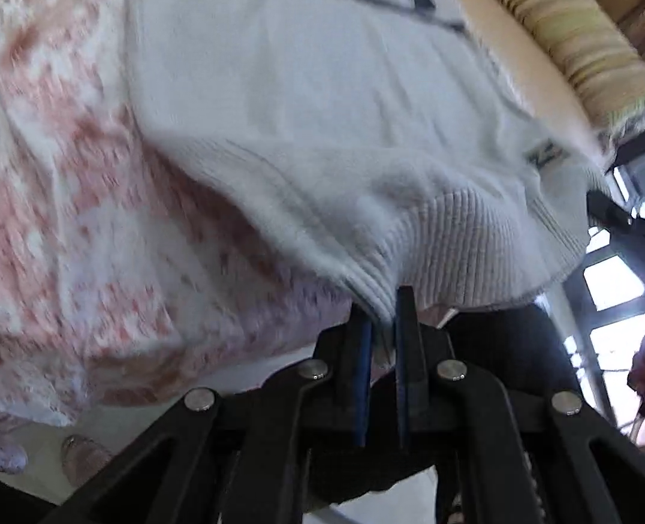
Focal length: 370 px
Question: Determine whether the surface at column 135, row 289 or the surface at column 638, row 73 is closer to the camera. Use a full sentence.
Answer: In the depth comparison of the surface at column 135, row 289 and the surface at column 638, row 73, the closer one is the surface at column 135, row 289.

Question: Determine whether the surface at column 366, row 251 or the surface at column 388, row 40 is closer to the camera. Use a full sentence.
Answer: In the depth comparison of the surface at column 366, row 251 and the surface at column 388, row 40, the closer one is the surface at column 366, row 251.

Question: Determine whether the surface at column 582, row 130 or the surface at column 316, row 130 is closer to the camera. Use a full sentence.
Answer: In the depth comparison of the surface at column 582, row 130 and the surface at column 316, row 130, the closer one is the surface at column 316, row 130.

Question: 5 inches — is the surface at column 284, row 0 closer than that to the camera? (Y/N)
Answer: N.

